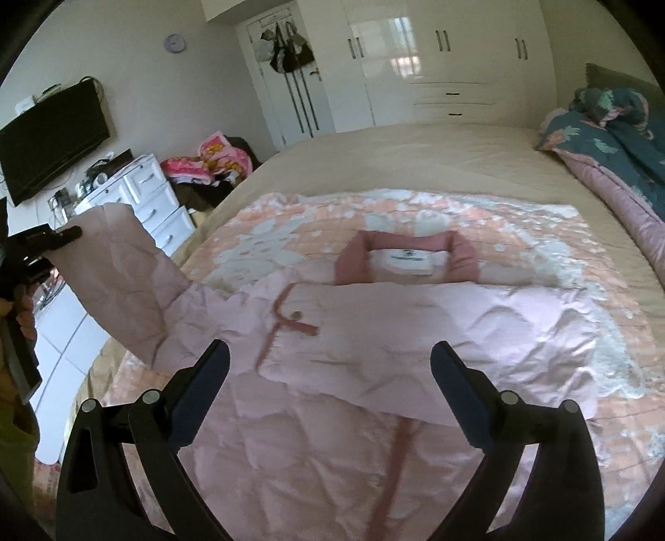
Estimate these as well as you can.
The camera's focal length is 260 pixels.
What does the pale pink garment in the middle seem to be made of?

It seems to be made of padded, quilted fabric.

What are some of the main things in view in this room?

Bed, jacket, television, drawers, wardrobe, bags

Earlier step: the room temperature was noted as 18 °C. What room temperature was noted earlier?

18 °C

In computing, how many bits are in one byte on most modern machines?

Eight bits

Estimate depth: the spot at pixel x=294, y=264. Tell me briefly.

About 460mm.

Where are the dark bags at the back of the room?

They are hanging on the white door.

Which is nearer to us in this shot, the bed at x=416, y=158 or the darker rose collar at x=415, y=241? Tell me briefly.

The darker rose collar is the nearer one.

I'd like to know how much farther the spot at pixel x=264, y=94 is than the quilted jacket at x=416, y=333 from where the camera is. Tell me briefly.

2305mm.

